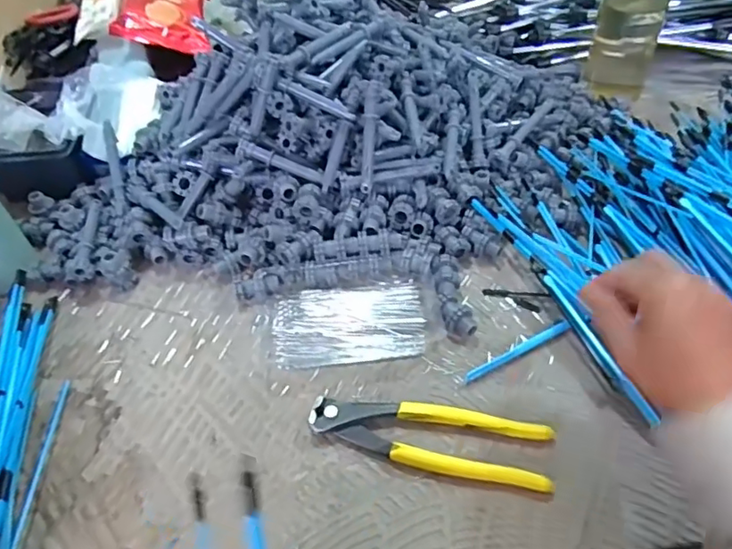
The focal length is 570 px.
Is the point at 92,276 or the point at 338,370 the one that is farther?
the point at 92,276

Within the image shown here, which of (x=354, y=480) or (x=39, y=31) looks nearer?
(x=354, y=480)

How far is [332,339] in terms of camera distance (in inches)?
18.39

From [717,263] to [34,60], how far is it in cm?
75.3

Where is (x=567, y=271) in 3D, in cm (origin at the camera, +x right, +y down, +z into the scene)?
(16.5, -0.3, 46.3)

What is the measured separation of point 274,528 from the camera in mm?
369

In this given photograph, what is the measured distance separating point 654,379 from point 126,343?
1.306 feet

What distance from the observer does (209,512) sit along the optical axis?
23.3 cm

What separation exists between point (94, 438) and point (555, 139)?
1.637 feet

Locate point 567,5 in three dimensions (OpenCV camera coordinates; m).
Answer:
(0.245, -0.327, 0.686)

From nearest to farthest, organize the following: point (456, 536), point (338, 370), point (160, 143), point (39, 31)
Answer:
1. point (456, 536)
2. point (338, 370)
3. point (160, 143)
4. point (39, 31)

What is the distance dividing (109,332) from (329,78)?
29.5 cm

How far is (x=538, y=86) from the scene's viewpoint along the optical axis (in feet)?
2.031

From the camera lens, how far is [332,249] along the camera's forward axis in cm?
48.2

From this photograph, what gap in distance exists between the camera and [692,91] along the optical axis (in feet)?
2.136

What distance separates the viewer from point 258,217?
53.1 cm

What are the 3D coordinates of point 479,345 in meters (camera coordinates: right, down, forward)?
(0.091, 0.057, 0.453)

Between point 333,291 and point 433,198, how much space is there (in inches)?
4.89

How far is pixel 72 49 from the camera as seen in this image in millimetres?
712

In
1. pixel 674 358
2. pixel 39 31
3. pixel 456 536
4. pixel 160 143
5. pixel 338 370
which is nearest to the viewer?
pixel 674 358

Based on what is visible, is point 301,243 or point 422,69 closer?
point 301,243

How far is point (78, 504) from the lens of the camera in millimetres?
391

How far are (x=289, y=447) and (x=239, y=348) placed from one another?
102mm
